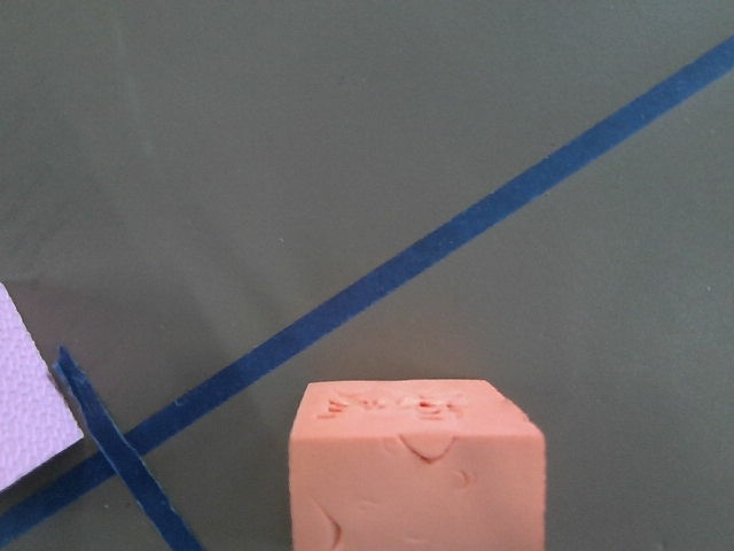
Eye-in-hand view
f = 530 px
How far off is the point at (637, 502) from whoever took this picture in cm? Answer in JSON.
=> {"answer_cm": 18.9}
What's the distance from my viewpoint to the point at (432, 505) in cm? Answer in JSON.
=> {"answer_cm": 12.6}
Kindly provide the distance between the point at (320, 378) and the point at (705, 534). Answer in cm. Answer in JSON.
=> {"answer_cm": 14.9}
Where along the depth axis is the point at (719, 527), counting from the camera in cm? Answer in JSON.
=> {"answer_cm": 19.0}
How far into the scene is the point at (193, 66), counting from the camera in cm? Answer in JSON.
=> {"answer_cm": 17.9}
